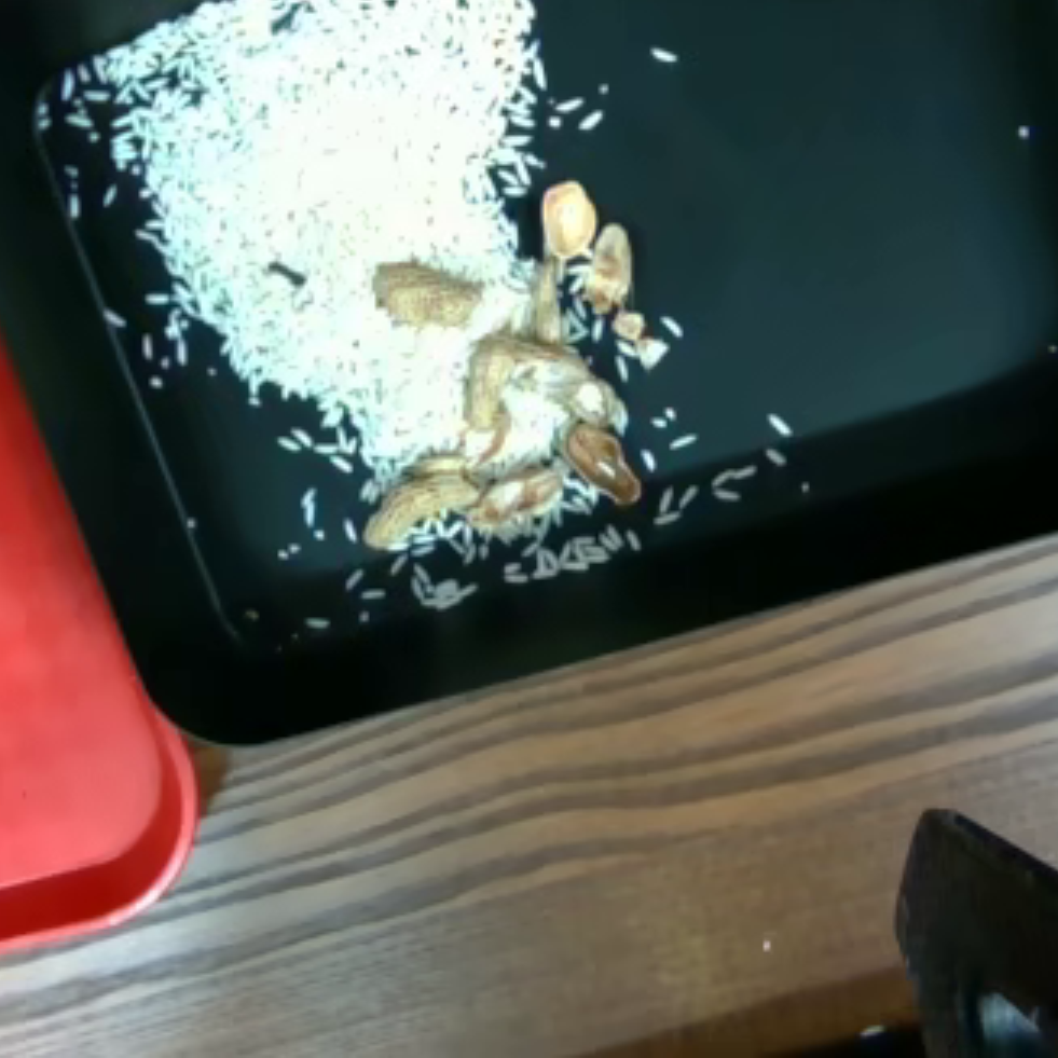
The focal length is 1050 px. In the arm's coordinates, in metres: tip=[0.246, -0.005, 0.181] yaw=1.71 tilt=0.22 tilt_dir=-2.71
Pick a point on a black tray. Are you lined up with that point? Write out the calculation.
Black tray: at (975, 286)
Spot straight below the gripper: (479, 452)
Offset right in the picture ≈ 0.121 m
Offset up in the picture ≈ 0.044 m
Picture right, in the arm's axes = (cos(yaw), sin(yaw)) = (cos(1.71), sin(1.71)) = (-0.139, 0.990)
Picture up, in the arm's axes = (-sin(yaw), cos(yaw)) = (-0.990, -0.139)
Move = offset right × picture right + offset up × picture up = 0.121 × (-0.139, 0.990) + 0.044 × (-0.990, -0.139) = (-0.060, 0.114) m
New position = tip + move = (0.246, -0.005) + (-0.060, 0.114) = (0.186, 0.109) m
Distance to move = √((-0.060)² + 0.114²) = 0.129 m
Lined up (within 0.02 m)? 0.129 ≥ 0.02, so no
